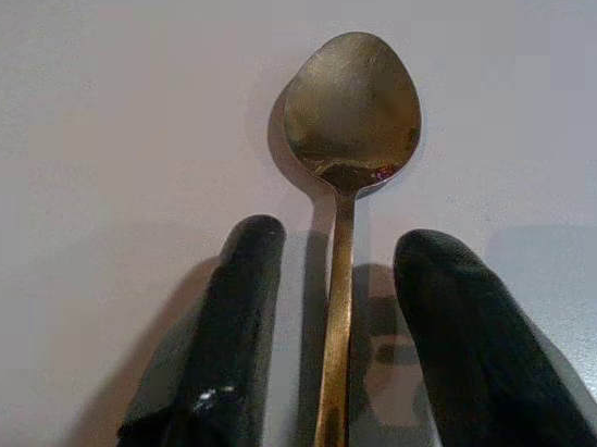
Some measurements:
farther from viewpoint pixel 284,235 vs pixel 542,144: pixel 542,144
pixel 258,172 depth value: 0.13 meters
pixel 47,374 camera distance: 0.10 meters
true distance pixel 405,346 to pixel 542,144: 0.08 meters
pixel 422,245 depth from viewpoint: 0.09 meters
